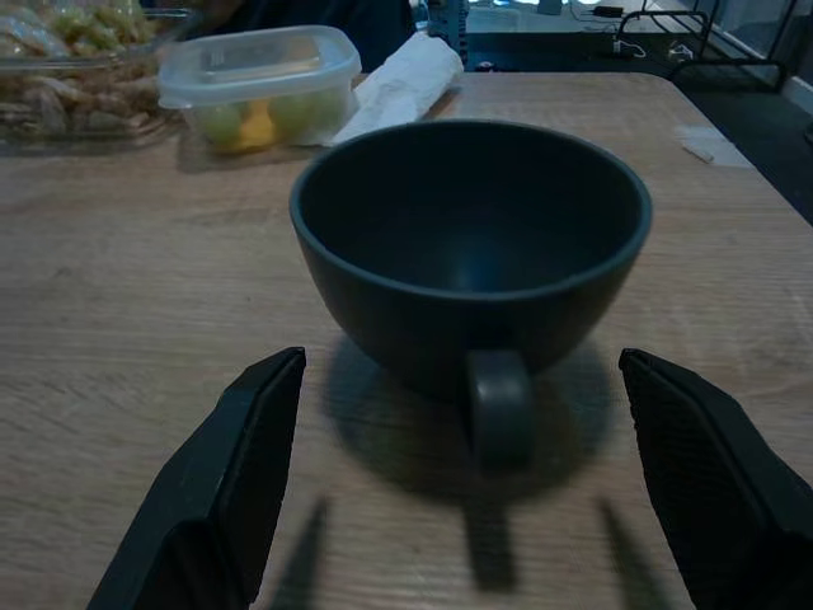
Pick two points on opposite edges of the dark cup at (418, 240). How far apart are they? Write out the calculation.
Physical size ≈ 9.2 cm
Edge pixels: (300, 176), (588, 333)
Apparent size = √((588 − 300)² + (333 − 176)²) = 328 px
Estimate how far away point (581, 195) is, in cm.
16.4
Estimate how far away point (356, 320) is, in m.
0.131
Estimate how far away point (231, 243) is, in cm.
25.0
